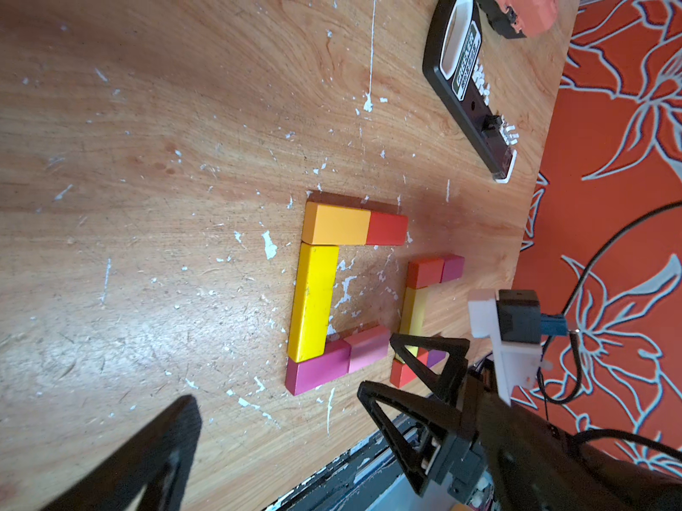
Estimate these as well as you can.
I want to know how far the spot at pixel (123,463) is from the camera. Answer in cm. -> 6.8
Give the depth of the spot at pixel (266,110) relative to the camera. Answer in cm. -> 18.1
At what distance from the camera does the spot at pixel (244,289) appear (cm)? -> 20.0
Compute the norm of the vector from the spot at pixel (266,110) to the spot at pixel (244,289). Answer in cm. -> 11.3
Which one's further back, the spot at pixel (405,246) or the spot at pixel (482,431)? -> spot at pixel (405,246)
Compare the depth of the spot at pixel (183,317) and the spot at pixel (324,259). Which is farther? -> spot at pixel (324,259)
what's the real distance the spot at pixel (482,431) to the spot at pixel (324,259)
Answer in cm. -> 15.4
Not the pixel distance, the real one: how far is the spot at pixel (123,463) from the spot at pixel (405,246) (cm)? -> 29.1
